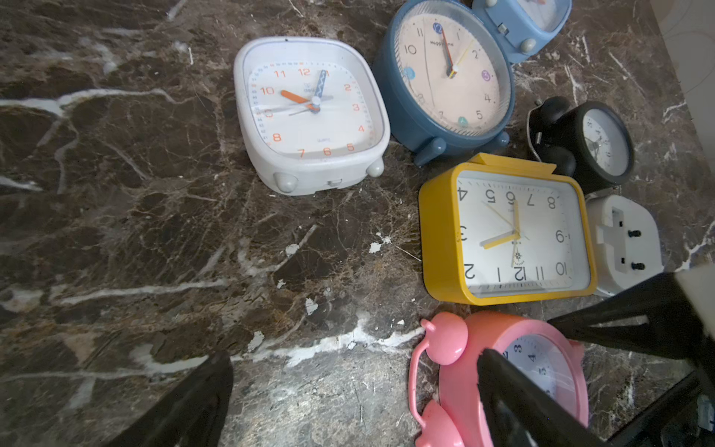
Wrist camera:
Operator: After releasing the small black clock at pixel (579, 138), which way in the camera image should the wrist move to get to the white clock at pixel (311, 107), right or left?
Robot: Left.
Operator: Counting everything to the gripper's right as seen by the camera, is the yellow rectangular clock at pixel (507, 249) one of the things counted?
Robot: Yes.
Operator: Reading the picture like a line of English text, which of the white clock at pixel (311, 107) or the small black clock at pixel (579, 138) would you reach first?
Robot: The white clock.
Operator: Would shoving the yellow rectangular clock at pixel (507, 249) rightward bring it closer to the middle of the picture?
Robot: No.
